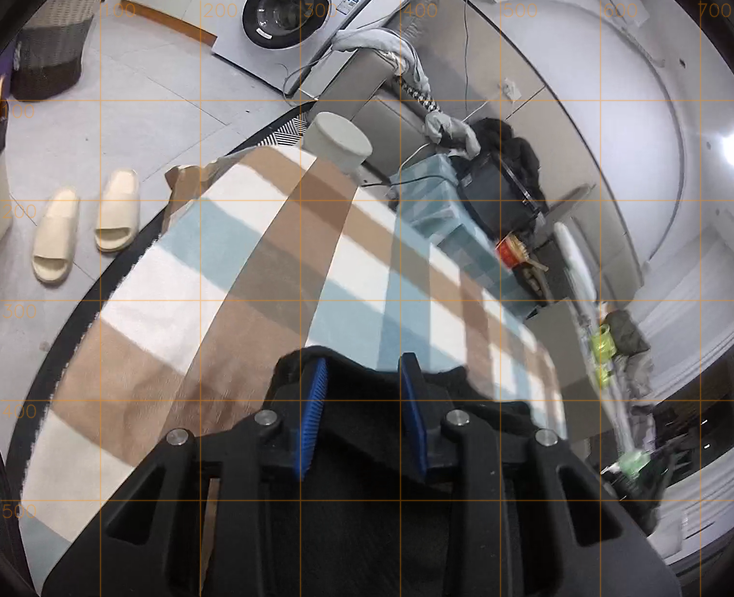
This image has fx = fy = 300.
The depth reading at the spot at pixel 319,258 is twenty-six centimetres.
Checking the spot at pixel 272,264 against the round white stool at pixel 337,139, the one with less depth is the spot at pixel 272,264.
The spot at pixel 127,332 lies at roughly thirteen centimetres from the camera.
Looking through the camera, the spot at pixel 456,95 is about one hundred fifty-six centimetres away.
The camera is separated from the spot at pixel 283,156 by twenty-nine centimetres.
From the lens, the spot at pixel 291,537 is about eleven centimetres away.
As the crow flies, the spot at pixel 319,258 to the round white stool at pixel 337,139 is ninety-two centimetres.
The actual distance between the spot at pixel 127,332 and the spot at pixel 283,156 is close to twenty-four centimetres.
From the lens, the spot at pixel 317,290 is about twenty-four centimetres away.
